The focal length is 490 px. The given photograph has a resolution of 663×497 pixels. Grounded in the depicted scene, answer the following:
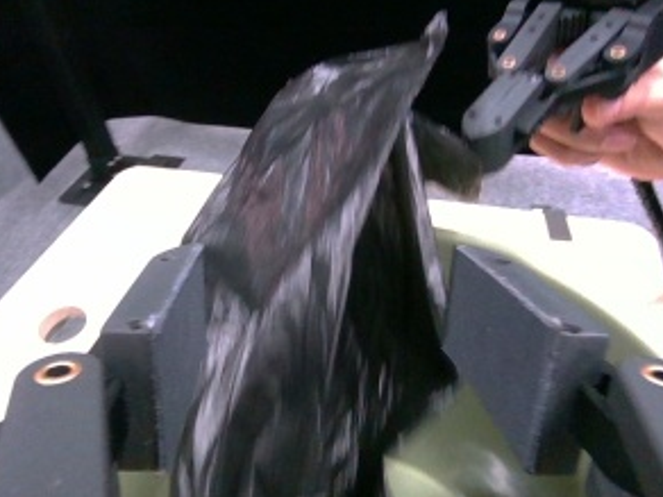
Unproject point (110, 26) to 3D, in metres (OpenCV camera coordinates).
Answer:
(-0.657, -0.661, 1.399)

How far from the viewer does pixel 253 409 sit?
10.3 cm

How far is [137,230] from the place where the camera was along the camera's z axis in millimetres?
534

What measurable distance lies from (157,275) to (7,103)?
1.557 metres

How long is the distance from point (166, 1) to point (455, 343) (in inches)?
58.10

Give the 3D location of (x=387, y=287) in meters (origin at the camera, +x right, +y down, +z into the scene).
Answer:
(0.015, 0.010, 0.136)

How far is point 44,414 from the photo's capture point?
0.187 feet

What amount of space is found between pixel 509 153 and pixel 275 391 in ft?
0.466

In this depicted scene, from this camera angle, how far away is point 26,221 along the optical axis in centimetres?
157.9

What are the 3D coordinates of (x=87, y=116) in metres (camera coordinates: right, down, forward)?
(-0.770, -0.416, 1.485)

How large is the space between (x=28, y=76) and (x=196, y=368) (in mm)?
1583

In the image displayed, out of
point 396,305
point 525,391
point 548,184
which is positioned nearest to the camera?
point 525,391

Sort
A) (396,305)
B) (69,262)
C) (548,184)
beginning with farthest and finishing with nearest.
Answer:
(548,184)
(69,262)
(396,305)

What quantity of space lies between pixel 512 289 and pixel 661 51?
0.188 meters

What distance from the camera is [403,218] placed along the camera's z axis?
13.7 cm

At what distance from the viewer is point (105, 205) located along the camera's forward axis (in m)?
0.568

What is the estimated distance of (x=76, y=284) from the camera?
0.478 metres

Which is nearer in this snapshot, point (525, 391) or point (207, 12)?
point (525, 391)

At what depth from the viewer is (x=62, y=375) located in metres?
0.065

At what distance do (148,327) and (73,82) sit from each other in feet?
5.284

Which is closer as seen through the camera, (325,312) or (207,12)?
(325,312)

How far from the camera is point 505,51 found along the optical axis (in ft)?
0.718

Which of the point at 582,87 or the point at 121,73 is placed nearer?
the point at 582,87
